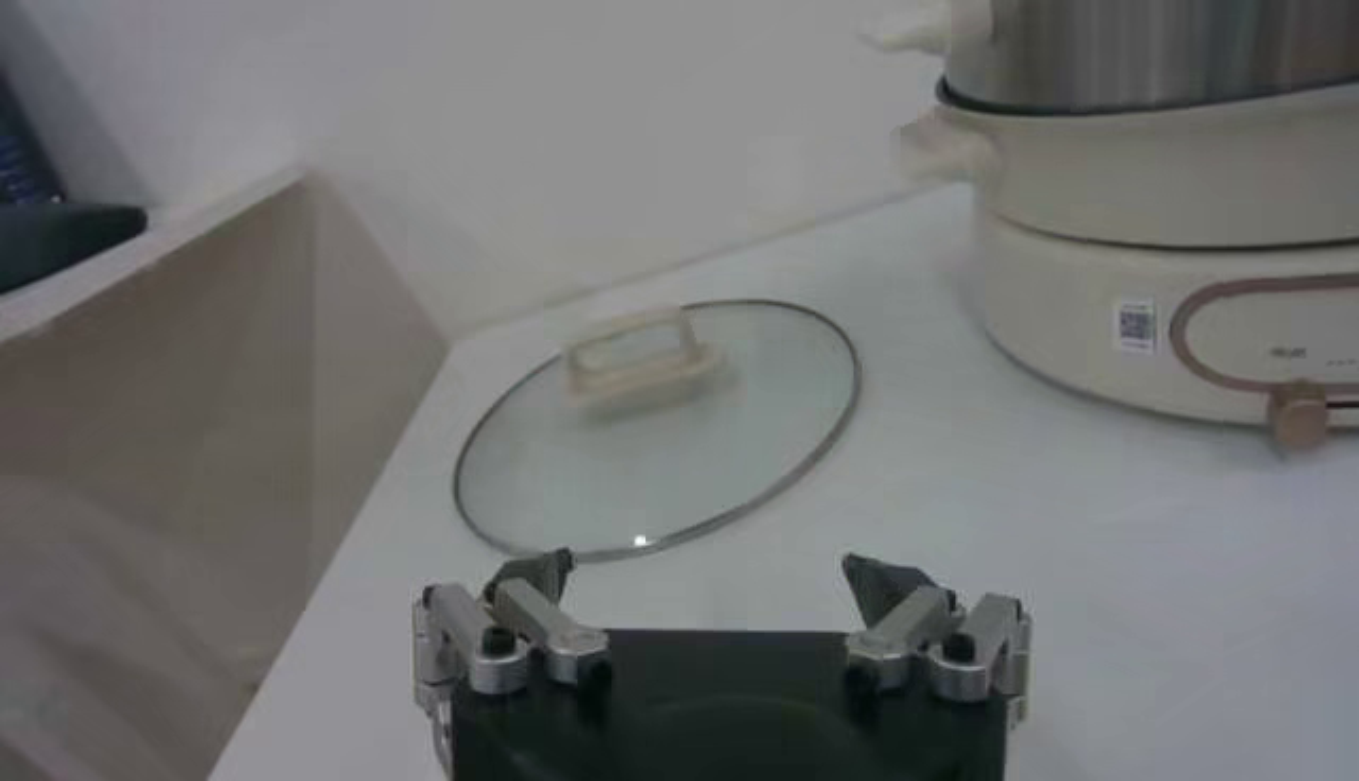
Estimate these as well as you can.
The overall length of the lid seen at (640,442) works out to 10.7 inches.
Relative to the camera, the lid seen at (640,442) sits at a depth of 17.4 inches.
